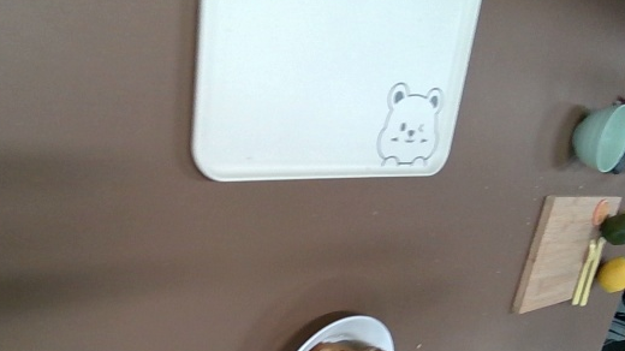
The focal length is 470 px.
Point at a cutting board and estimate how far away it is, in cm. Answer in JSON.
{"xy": [565, 231], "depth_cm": 92.0}
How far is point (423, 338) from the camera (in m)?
0.764
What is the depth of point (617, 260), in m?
1.099
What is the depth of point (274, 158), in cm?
48.1
